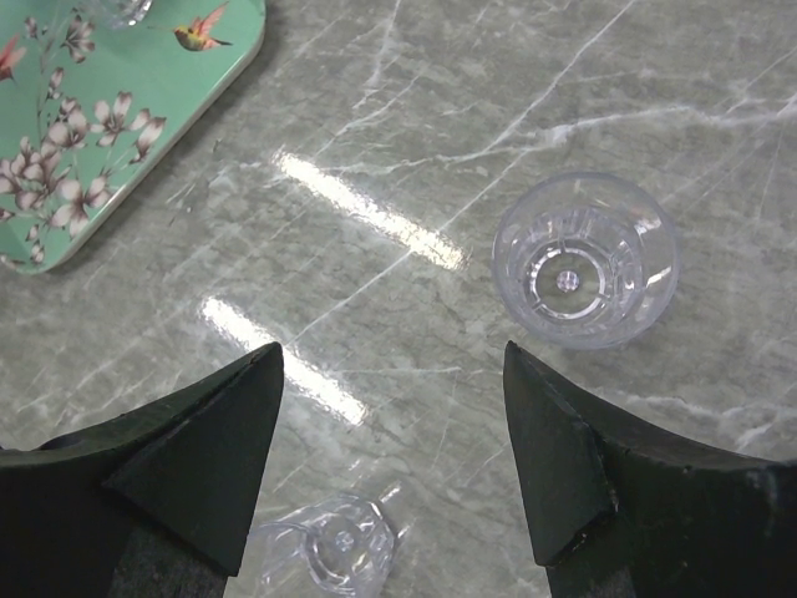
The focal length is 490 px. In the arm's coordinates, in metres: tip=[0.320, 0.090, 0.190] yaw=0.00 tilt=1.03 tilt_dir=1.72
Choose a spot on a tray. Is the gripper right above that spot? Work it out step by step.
Tray: at (97, 100)
Going straight down, the gripper lands at: (468, 360)
Offset right in the picture ≈ -0.313 m
Offset up in the picture ≈ 0.221 m
Picture right, in the arm's axes = (cos(yaw), sin(yaw)) = (cos(0.00), sin(0.00)) = (1.000, 0.000)
Picture up, in the arm's axes = (-sin(yaw), cos(yaw)) = (0.000, 1.000)
Move = offset right · picture right + offset up · picture up = -0.313 · (1.000, 0.000) + 0.221 · (0.000, 1.000) = (-0.313, 0.221) m
Target = tip + move = (0.320, 0.090) + (-0.313, 0.221) = (0.007, 0.311) m
Distance to move = √((-0.313)² + 0.221²) = 0.383 m
Lined up (within 0.02 m)? 0.383 ≥ 0.02, so no
